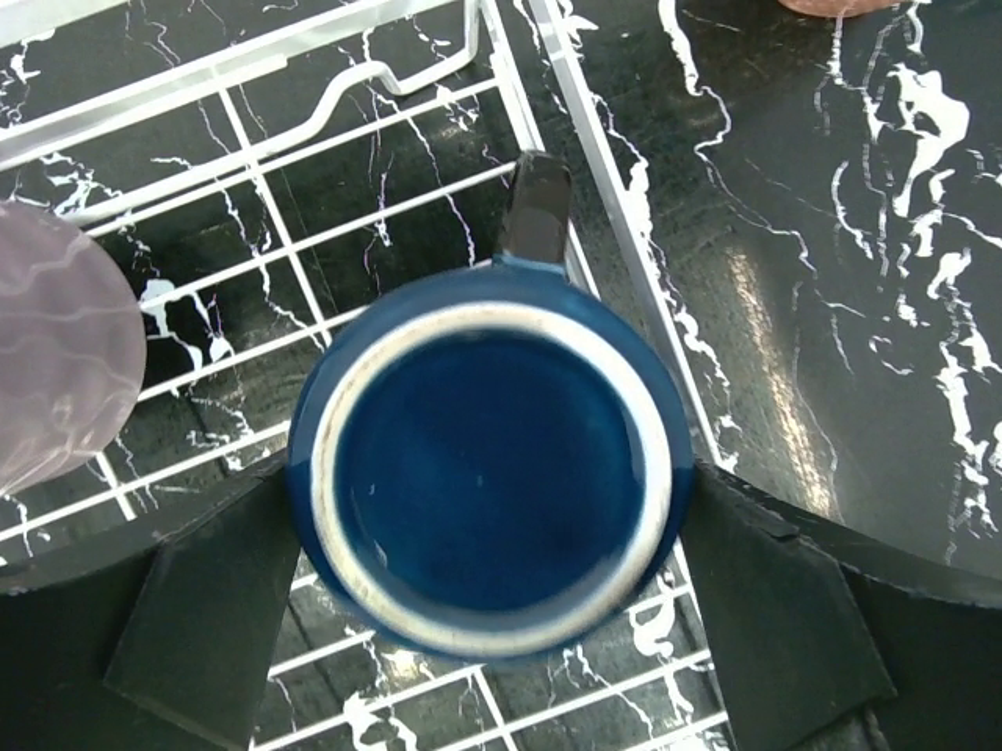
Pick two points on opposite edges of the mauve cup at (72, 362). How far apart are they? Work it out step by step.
Real size ≈ 7.3 cm
Endpoints: (72, 226), (72, 468)
Size in the image = 468 - 226 = 242 px
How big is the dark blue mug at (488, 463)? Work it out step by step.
Real size ≈ 7.8 cm
Endpoints: (346, 602), (629, 327)
Size in the image = √((629 - 346)² + (602 - 327)²) = 395 px
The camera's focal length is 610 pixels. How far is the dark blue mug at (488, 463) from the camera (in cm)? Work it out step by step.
Distance from the camera = focal length · real size / size in the image = 610 · 7.8 / 395 = 12.0 cm
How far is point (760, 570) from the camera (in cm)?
10.0
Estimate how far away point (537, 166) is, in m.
0.135
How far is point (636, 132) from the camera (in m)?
0.238
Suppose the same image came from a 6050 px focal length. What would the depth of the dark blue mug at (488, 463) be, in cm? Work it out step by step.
Distance from the camera = focal length · real size / size in the image = 6050 · 7.8 / 395 = 119.5 cm
